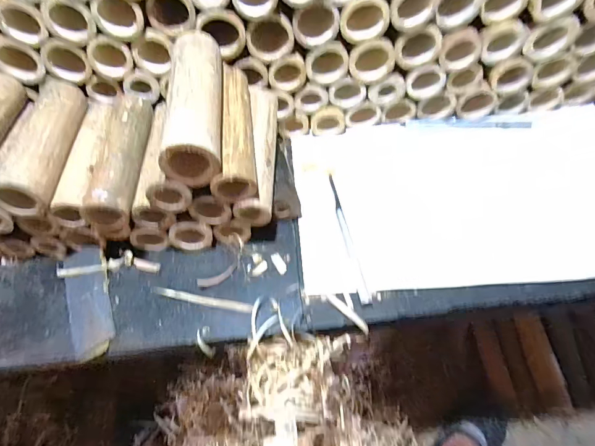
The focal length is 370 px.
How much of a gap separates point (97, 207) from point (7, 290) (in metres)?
0.202

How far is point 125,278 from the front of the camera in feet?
1.471

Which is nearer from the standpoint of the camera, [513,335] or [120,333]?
[120,333]

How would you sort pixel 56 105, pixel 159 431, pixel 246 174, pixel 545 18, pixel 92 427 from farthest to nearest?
pixel 92 427
pixel 159 431
pixel 545 18
pixel 56 105
pixel 246 174

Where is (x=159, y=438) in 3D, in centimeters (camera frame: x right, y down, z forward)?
(-29.5, 45.6, 76.8)

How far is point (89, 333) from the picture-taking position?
40.4cm

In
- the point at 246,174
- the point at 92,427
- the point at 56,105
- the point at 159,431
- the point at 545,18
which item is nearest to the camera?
the point at 246,174

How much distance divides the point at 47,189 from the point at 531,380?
104.3 cm

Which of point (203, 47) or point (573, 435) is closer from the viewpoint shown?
point (203, 47)

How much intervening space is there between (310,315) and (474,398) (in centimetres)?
70.9

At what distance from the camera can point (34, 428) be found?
0.804m

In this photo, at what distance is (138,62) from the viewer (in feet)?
1.483

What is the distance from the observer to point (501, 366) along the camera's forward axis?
92.9 cm

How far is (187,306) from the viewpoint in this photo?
1.386ft

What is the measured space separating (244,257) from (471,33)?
1.310 ft

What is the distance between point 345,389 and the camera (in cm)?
69.3

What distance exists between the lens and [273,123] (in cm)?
47.5

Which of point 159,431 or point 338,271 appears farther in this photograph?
point 159,431

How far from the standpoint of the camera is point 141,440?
77.2 centimetres

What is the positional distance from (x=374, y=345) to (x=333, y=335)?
50.8 centimetres

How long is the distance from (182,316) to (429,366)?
2.378 ft

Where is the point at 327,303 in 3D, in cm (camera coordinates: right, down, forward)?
(3.3, 9.1, 42.7)

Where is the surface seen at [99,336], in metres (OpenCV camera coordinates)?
(-0.223, 0.128, 0.402)
